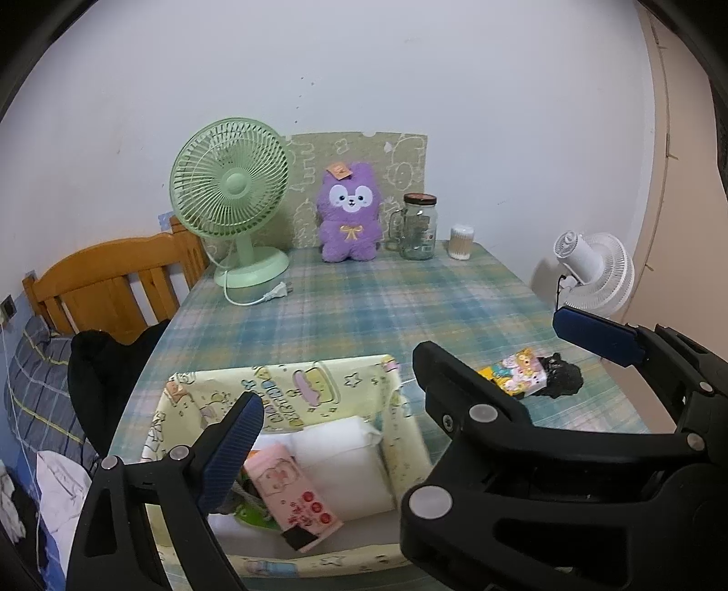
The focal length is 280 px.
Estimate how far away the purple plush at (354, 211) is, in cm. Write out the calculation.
Real span: about 13.3 cm
Edge pixels: (317, 213), (379, 211)
Span in pixels = sqrt((379 - 317)^2 + (213 - 211)^2) = 62 px
Distance from the camera = focal length * real span / span in pixels = 280 * 13.3 / 62 = 60.1 cm
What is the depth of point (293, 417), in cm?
23.6
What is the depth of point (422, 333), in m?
0.402
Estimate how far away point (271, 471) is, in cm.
18.9
